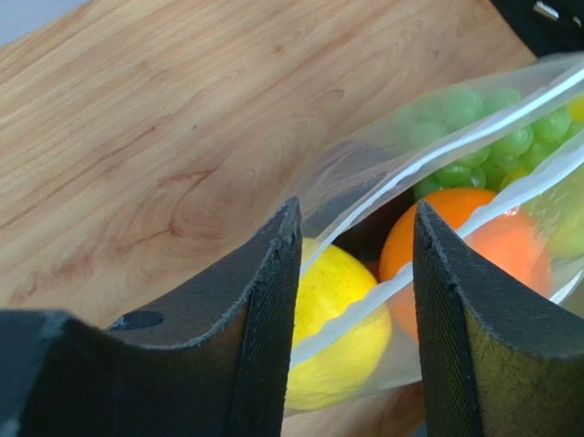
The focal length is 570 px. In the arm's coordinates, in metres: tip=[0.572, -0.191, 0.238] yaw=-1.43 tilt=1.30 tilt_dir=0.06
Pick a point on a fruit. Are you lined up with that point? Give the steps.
Fruit: at (330, 375)
Where the gripper would land if it went straight down: (258, 315)
Offset right in the picture ≈ 0.018 m
Offset up in the picture ≈ -0.035 m
Picture right, in the arm's axes = (cos(yaw), sin(yaw)) = (cos(-1.43), sin(-1.43)) = (0.140, -0.990)
Picture up, in the arm's axes = (-sin(yaw), cos(yaw)) = (0.990, 0.140)
Move = offset right * picture right + offset up * picture up = 0.018 * (0.140, -0.990) + (-0.035) * (0.990, 0.140) = (-0.032, -0.023) m
New position = tip + move = (0.572, -0.191) + (-0.032, -0.023) = (0.540, -0.214) m
Length of the move = sqrt((-0.032)^2 + (-0.023)^2) = 0.039 m
Lined up (within 0.02 m)? 0.039 >= 0.02, so no
